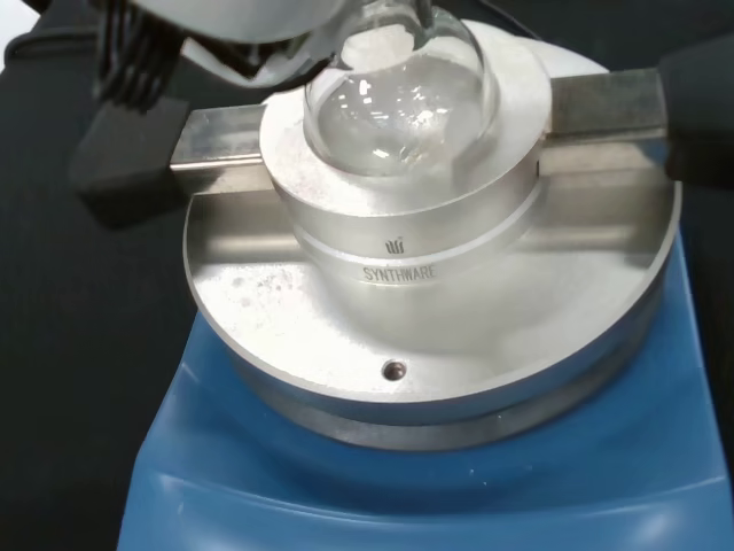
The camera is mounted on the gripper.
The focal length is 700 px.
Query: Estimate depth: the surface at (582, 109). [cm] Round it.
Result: 18 centimeters.
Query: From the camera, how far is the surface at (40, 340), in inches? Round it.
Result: 13 inches.
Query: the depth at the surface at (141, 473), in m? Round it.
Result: 0.20 meters.
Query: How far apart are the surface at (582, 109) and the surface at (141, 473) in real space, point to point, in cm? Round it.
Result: 15 centimeters.
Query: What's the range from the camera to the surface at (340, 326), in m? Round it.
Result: 0.18 meters.
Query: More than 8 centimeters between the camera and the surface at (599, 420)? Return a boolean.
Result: True
